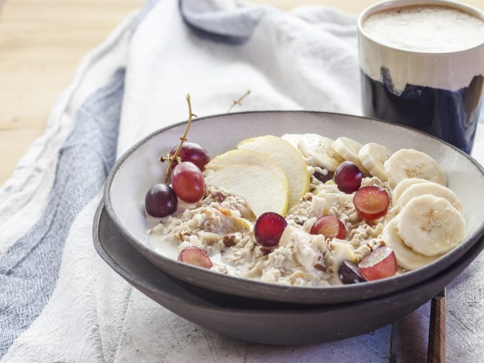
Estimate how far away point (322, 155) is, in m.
0.608
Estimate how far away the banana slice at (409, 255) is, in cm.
52.1
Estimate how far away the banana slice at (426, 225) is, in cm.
52.5
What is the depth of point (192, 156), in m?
0.603
